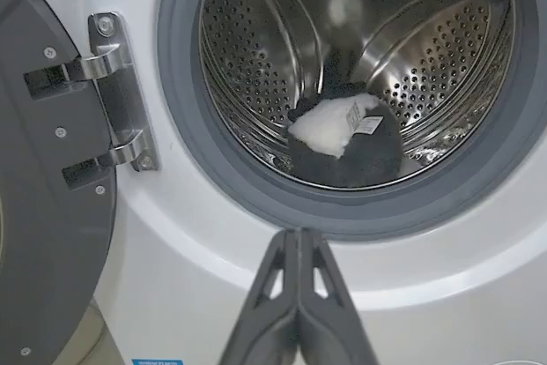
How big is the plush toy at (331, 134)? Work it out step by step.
Actual span: about 13.5 cm
Opposite edges: (287, 134), (400, 134)
Span in pixels = 400 - 287 = 113 px
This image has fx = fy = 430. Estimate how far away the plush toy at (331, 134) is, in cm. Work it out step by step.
Depth = focal length * actual span / span in pixels = 430 * 13.5 / 113 = 51.4 cm
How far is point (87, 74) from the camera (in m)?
0.335
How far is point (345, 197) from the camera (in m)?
0.496
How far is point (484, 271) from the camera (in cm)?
45.1
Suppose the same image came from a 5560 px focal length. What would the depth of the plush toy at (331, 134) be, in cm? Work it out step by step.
Depth = focal length * actual span / span in pixels = 5560 * 13.5 / 113 = 664.2 cm
